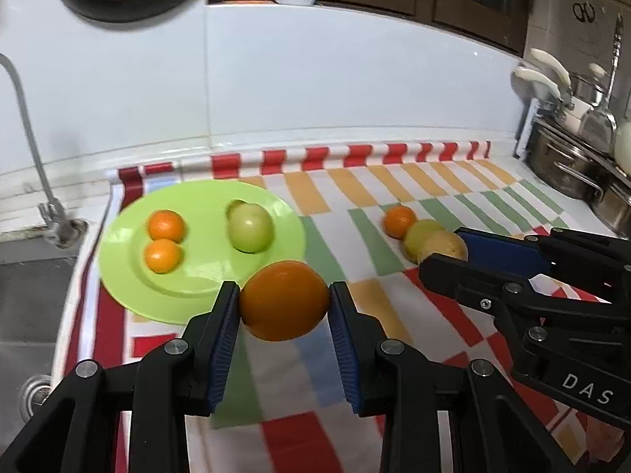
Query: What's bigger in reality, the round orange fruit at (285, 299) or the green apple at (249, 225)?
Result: green apple
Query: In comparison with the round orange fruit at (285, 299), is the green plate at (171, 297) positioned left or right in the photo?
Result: left
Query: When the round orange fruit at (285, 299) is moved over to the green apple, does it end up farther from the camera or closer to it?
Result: farther
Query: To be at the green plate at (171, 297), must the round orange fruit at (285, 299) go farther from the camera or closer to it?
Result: farther
